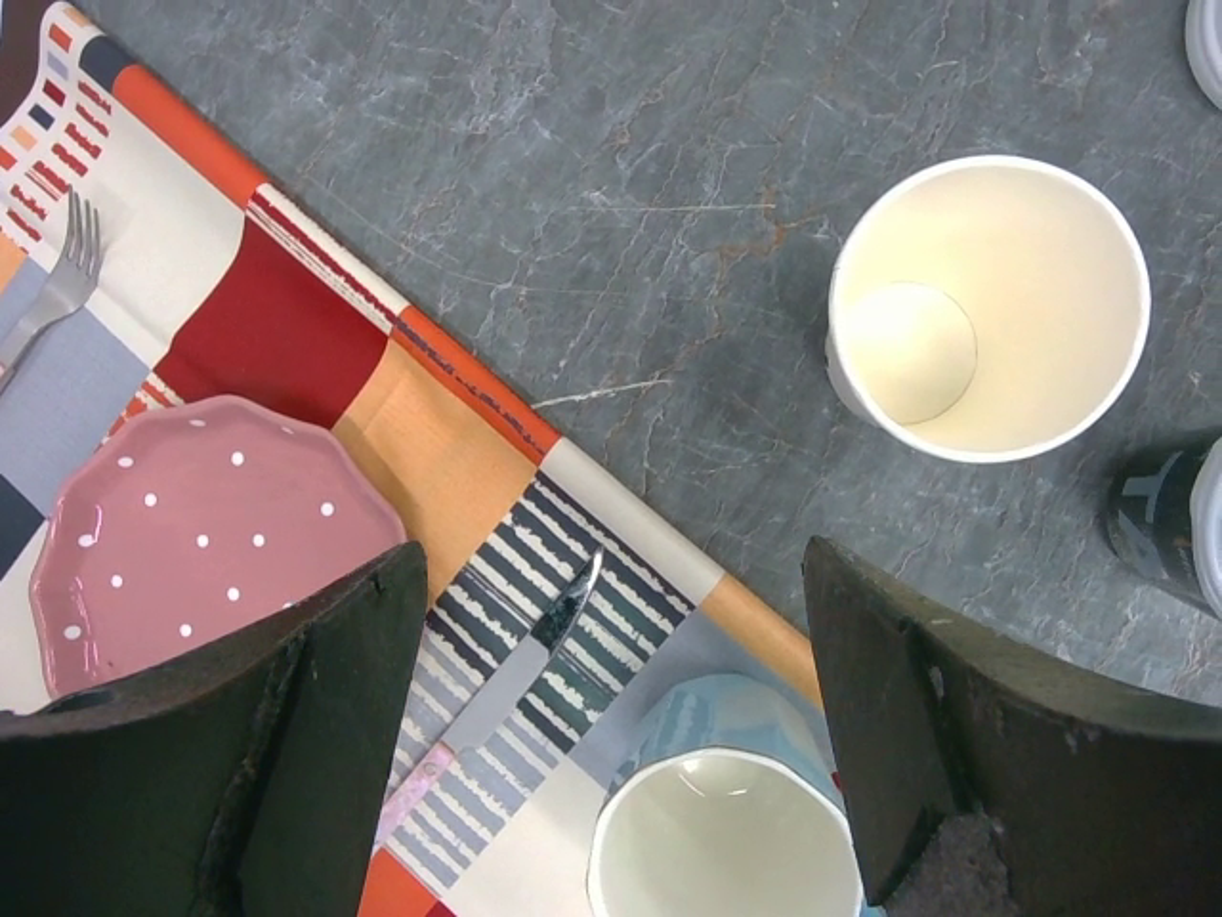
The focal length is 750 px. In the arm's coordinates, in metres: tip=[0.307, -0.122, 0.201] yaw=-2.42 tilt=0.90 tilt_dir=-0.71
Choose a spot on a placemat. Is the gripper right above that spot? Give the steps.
Placemat: pixel (226, 291)
Where the gripper would land: (692, 507)
Offset right in the picture ≈ -0.224 m
Offset up in the picture ≈ 0.105 m
Picture right, in the arm's axes = (cos(yaw), sin(yaw)) = (cos(-2.42), sin(-2.42)) = (-0.751, -0.661)
Picture up, in the arm's axes = (-sin(yaw), cos(yaw)) = (0.661, -0.751)
Move = offset right × picture right + offset up × picture up = -0.224 × (-0.751, -0.661) + 0.105 × (0.661, -0.751) = (0.238, 0.069) m
Target = tip + move = (0.307, -0.122) + (0.238, 0.069) = (0.545, -0.053) m
Distance to move = √(0.238² + 0.069²) = 0.248 m
Lined up (within 0.02 m)? 0.248 ≥ 0.02, so no
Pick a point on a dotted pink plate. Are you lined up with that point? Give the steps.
Dotted pink plate: pixel (218, 511)
Where the gripper would land: (692, 507)
Offset right in the picture ≈ -0.225 m
Offset up in the picture ≈ -0.002 m
Picture right, in the arm's axes = (cos(yaw), sin(yaw)) = (cos(-2.42), sin(-2.42)) = (-0.751, -0.661)
Picture up, in the arm's axes = (-sin(yaw), cos(yaw)) = (0.661, -0.751)
Move = offset right × picture right + offset up × picture up = -0.225 × (-0.751, -0.661) + (-0.002) × (0.661, -0.751) = (0.168, 0.150) m
Target = tip + move = (0.307, -0.122) + (0.168, 0.150) = (0.475, 0.028) m
Distance to move = √(0.168² + 0.150²) = 0.225 m
Lined up (within 0.02 m)? 0.225 ≥ 0.02, so no
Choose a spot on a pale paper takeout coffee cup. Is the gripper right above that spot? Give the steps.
Pale paper takeout coffee cup: pixel (990, 304)
Where the gripper would land: (692, 507)
Offset right in the picture ≈ 0.119 m
Offset up in the picture ≈ 0.081 m
Picture right, in the arm's axes = (cos(yaw), sin(yaw)) = (cos(-2.42), sin(-2.42)) = (-0.751, -0.661)
Picture up, in the arm's axes = (-sin(yaw), cos(yaw)) = (0.661, -0.751)
Move = offset right × picture right + offset up × picture up = 0.119 × (-0.751, -0.661) + 0.081 × (0.661, -0.751) = (-0.036, -0.139) m
Target = tip + move = (0.307, -0.122) + (-0.036, -0.139) = (0.271, -0.261) m
Distance to move = √((-0.036)² + (-0.139)²) = 0.144 m
Lined up (within 0.02 m)? 0.144 ≥ 0.02, so no
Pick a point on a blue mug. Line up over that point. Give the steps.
Blue mug: pixel (722, 822)
Where the gripper would land: (692, 507)
Offset right in the picture ≈ 0.014 m
Offset up in the picture ≈ -0.129 m
Picture right, in the arm's axes = (cos(yaw), sin(yaw)) = (cos(-2.42), sin(-2.42)) = (-0.751, -0.661)
Picture up, in the arm's axes = (-sin(yaw), cos(yaw)) = (0.661, -0.751)
Move = offset right × picture right + offset up × picture up = 0.014 × (-0.751, -0.661) + (-0.129) × (0.661, -0.751) = (-0.096, 0.088) m
Target = tip + move = (0.307, -0.122) + (-0.096, 0.088) = (0.211, -0.034) m
Distance to move = √((-0.096)² + 0.088²) = 0.130 m
Lined up to begin with (within 0.02 m)? 0.130 ≥ 0.02, so no
